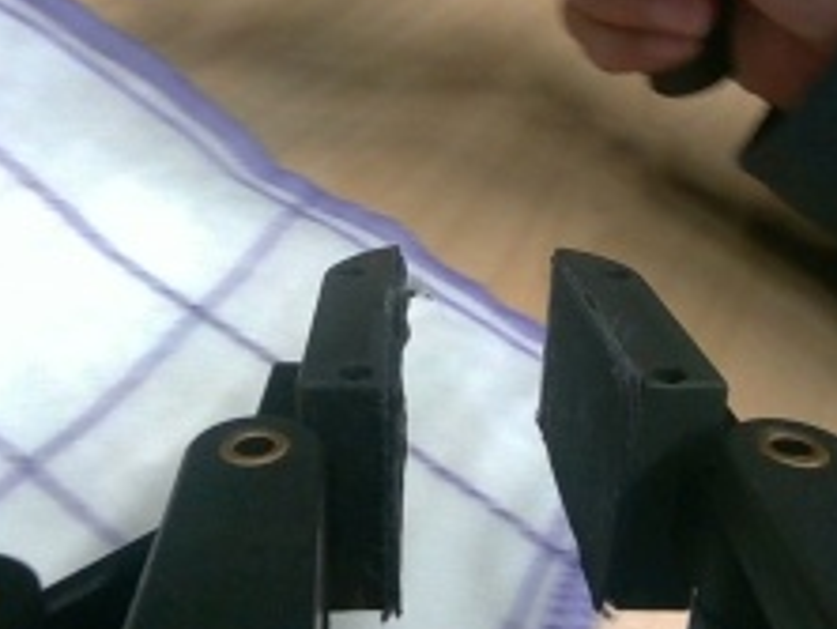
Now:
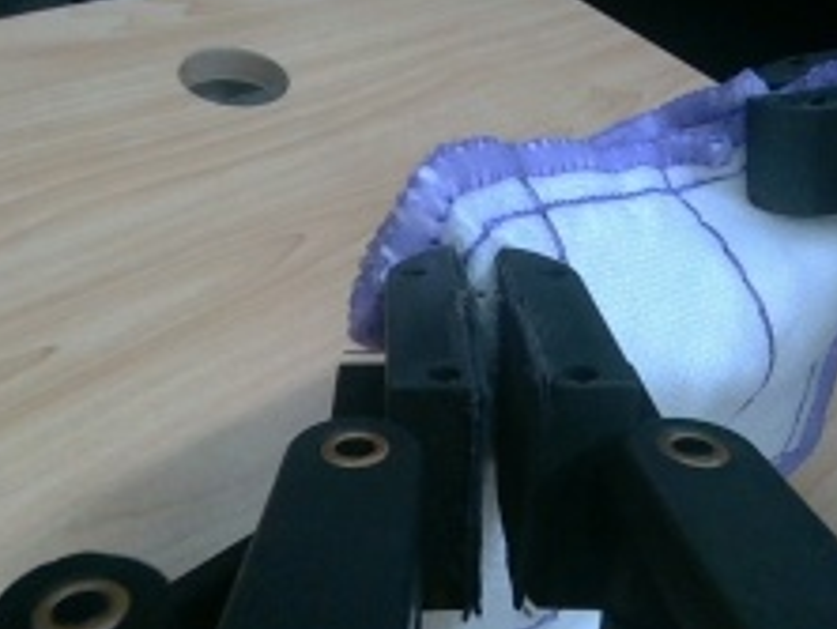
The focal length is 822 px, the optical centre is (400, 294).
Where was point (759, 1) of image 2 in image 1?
out of view
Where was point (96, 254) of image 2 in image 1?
out of view
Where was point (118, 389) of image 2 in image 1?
out of view
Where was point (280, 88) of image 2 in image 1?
out of view
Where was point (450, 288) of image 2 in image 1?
on the gripper
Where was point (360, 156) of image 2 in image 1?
out of view
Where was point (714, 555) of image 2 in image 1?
on the gripper
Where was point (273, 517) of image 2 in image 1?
on the gripper
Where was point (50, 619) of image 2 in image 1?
on the gripper
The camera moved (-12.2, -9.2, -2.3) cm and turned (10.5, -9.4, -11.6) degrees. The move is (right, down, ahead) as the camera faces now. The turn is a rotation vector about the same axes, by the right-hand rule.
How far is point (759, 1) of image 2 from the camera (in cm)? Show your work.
In image 1: out of view, so can't triangulate
Estimated depth ~ 83.3 cm
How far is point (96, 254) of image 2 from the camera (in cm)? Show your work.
In image 1: out of view, so can't triangulate
Estimated depth ~ 28.2 cm
